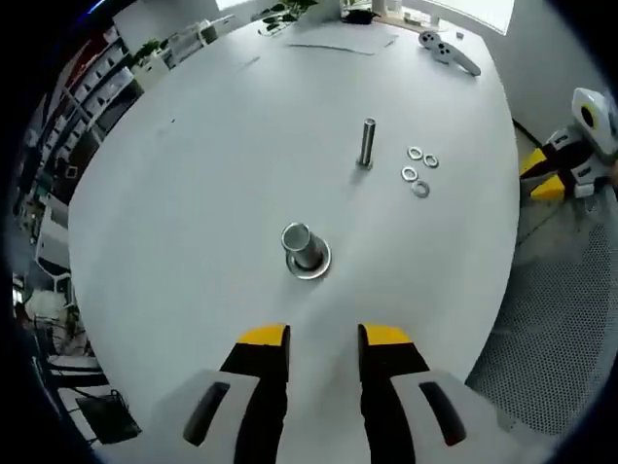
Camera distance of pixel 454,99? In cm, please. Number only.
23.2
What is the distance between the camera and pixel 179,302? In cm, please. Number only.
18.1
what is distance between pixel 272,304 and pixel 297,160
In cm, please. Number only.
15.0
